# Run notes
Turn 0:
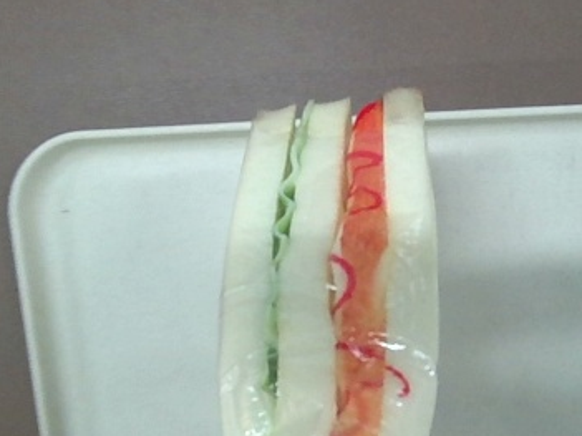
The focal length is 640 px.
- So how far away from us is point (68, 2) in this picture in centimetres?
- Point (68, 2) sits 28.8 cm from the camera.
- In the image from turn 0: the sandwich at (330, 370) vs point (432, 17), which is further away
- Between the sandwich at (330, 370) and point (432, 17), the greater distance from the camera belongs to point (432, 17).
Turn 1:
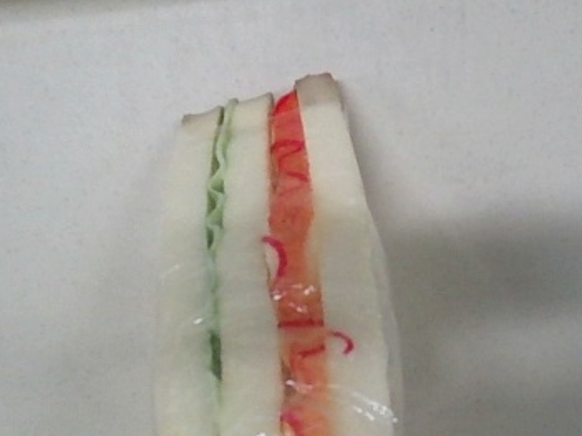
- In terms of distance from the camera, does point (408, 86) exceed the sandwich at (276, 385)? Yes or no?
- yes
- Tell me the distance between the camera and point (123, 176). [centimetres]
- The range from the camera to point (123, 176) is 20.2 cm.
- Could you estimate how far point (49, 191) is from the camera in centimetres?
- The picture puts point (49, 191) at a depth of 20.5 cm.
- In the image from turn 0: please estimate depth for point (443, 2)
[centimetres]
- From where the picture was taken, point (443, 2) is about 26.3 cm away.
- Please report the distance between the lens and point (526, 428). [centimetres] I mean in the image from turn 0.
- Along the camera's viewing axis, point (526, 428) is 26.5 cm out.
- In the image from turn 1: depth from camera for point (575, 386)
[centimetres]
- In camera coordinates, point (575, 386) has a depth of 19.0 cm.
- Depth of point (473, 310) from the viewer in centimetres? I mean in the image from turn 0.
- Point (473, 310) has a depth from the camera of 26.6 cm.
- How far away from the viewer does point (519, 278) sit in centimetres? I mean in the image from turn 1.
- Point (519, 278) is at a depth of 19.0 cm.
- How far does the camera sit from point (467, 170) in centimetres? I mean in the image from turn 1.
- In camera coordinates, point (467, 170) has a depth of 19.0 cm.
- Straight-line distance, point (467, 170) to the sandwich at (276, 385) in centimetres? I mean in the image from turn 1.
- Between point (467, 170) and the sandwich at (276, 385), the distance is 9.7 cm.
